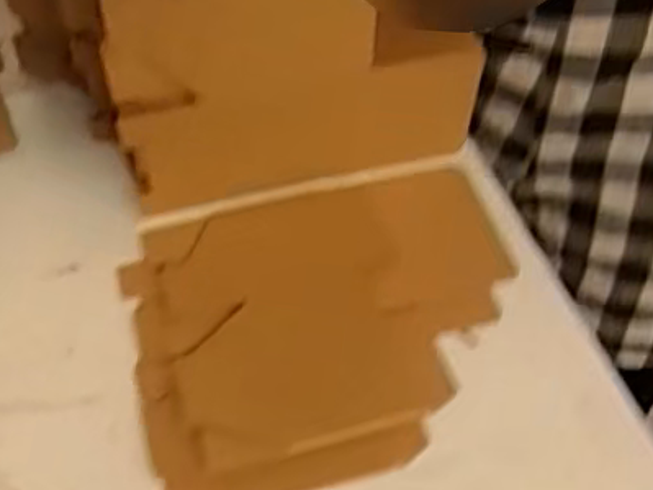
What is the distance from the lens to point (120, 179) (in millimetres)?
717

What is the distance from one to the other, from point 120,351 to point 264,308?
0.10 m

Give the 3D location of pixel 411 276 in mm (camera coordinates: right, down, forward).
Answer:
(59, 22, 642)

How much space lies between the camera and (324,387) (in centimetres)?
57.9

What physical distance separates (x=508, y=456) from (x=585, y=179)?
0.31m

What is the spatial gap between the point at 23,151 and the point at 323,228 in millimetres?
253

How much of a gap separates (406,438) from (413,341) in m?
0.07

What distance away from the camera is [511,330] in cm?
62.1

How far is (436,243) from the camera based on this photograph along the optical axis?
0.66 meters

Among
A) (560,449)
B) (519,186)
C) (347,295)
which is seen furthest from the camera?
(519,186)

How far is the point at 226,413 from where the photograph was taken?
22.36 inches

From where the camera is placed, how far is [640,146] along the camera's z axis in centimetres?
74.1

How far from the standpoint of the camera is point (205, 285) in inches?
24.86

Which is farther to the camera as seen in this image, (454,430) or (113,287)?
(113,287)

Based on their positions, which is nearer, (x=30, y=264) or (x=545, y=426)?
(x=545, y=426)

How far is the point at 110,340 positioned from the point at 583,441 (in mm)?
312

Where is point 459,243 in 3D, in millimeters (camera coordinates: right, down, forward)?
(93, -1, 657)

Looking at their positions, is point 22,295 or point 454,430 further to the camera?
point 22,295

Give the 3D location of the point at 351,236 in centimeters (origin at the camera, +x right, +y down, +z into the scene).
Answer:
(1.7, -0.6, 65.8)

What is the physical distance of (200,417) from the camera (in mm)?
570

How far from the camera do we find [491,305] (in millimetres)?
630

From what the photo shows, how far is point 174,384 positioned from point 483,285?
220mm

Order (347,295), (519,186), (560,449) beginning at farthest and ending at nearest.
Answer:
(519,186)
(347,295)
(560,449)
